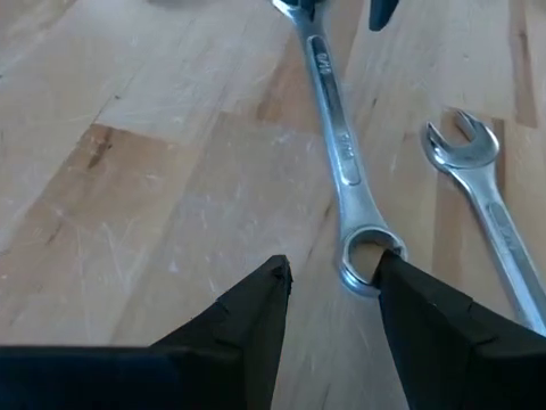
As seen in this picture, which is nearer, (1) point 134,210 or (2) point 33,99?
(1) point 134,210

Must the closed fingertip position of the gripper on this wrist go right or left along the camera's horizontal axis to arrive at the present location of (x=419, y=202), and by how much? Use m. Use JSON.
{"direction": "right", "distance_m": 0.033}

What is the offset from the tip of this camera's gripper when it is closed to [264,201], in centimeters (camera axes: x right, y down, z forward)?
(-2.2, -2.1, 1.9)

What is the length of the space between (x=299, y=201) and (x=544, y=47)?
0.157 m

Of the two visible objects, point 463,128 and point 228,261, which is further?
point 463,128

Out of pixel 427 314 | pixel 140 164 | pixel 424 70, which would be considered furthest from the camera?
pixel 424 70

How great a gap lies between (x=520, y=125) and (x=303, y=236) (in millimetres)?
108

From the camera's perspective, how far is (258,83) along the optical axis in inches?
6.11

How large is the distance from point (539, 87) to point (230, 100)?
14.2 centimetres

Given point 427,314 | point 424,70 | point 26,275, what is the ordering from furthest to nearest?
1. point 424,70
2. point 26,275
3. point 427,314

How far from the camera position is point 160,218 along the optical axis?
0.124 meters

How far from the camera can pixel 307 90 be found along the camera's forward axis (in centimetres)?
15.4

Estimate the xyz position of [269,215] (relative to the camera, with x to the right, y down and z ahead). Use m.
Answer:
(-0.001, 0.004, 0.125)

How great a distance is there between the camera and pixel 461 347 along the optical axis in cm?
5.9

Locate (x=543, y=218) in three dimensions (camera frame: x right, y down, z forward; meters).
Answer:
(0.099, 0.005, 0.126)

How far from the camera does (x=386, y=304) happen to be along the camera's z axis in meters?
0.095

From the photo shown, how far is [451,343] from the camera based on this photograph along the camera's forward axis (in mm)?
62

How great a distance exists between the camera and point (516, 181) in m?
0.134

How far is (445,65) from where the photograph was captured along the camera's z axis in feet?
0.542

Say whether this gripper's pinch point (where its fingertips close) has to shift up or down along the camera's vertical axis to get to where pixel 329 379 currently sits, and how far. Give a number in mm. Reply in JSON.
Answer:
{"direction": "down", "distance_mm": 28}

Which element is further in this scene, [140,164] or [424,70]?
[424,70]

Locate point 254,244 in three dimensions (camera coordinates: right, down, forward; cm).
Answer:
(-0.6, 1.3, 11.9)

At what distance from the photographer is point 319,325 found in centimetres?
10.7

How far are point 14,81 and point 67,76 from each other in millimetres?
19

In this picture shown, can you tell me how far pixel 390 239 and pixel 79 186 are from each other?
4.14 inches

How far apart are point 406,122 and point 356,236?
60 mm

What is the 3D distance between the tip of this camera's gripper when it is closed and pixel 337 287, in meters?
0.007
